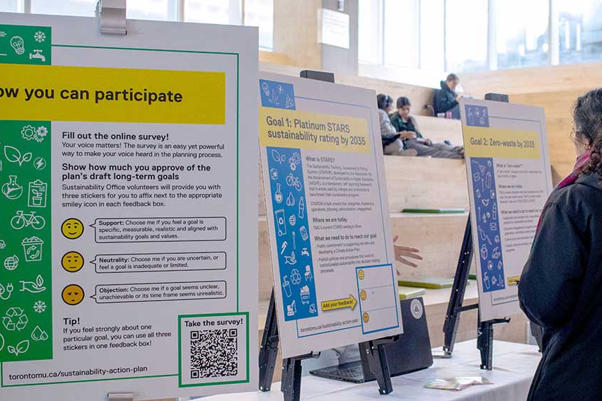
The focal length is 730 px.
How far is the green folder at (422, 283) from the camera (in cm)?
511.3
